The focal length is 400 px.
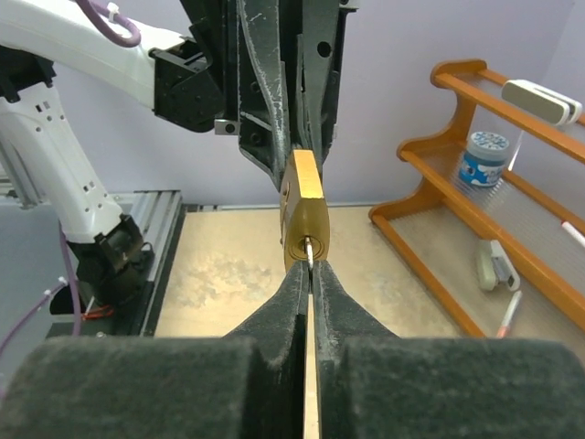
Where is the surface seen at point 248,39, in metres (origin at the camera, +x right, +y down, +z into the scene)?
(-0.023, -0.093, 0.208)

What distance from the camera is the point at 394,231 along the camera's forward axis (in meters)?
0.740

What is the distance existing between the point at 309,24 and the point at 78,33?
0.243 m

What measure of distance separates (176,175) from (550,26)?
30.43 inches

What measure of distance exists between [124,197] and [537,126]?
30.44 inches

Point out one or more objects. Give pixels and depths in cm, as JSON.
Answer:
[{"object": "thin silver key", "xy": [308, 251], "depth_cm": 14.9}]

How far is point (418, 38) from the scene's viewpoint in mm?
699

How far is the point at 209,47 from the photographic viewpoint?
309mm

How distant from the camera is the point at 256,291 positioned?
663mm

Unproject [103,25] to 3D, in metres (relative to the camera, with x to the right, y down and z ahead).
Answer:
(-0.156, -0.161, 0.338)

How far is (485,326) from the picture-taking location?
1.944 feet

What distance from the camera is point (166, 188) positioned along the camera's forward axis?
34.50 inches

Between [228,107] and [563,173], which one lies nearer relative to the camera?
[228,107]

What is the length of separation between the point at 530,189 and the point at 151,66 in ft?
1.878

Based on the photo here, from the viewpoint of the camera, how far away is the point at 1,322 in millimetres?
610

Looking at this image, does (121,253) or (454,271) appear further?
(454,271)

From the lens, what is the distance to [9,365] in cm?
55.9

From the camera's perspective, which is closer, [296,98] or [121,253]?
[296,98]
